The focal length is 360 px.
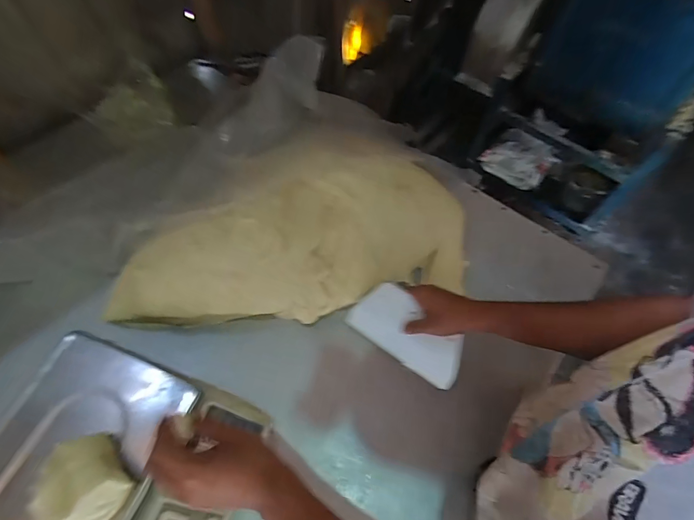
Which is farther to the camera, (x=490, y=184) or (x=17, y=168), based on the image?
(x=490, y=184)

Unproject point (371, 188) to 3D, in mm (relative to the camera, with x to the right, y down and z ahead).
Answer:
(45, -132, 663)

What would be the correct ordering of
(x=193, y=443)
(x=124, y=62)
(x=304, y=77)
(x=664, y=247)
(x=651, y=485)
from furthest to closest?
(x=664, y=247)
(x=124, y=62)
(x=304, y=77)
(x=193, y=443)
(x=651, y=485)

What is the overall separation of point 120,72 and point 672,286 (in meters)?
2.37

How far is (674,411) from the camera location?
232 millimetres

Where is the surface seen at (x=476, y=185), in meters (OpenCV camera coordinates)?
(0.309, -0.179, 0.856)

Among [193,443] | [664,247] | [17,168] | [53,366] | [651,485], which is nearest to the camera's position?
[651,485]

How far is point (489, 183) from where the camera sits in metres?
1.86

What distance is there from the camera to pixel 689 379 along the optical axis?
0.23m

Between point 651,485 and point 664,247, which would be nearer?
point 651,485

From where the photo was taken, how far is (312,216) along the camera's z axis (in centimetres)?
62.9

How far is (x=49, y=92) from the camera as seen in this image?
973 millimetres

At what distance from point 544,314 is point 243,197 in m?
0.49

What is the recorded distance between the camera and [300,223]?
2.033 ft

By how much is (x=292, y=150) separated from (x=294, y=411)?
0.48 m

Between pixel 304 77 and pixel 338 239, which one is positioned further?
pixel 304 77

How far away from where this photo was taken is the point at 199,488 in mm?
341

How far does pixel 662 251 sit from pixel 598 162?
0.68m

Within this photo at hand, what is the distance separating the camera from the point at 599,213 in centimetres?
168.5

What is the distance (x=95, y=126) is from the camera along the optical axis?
0.91m

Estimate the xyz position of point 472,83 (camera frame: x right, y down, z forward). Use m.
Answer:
(0.584, -0.825, 1.674)

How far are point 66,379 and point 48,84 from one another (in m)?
0.89

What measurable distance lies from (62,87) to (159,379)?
93.8 centimetres
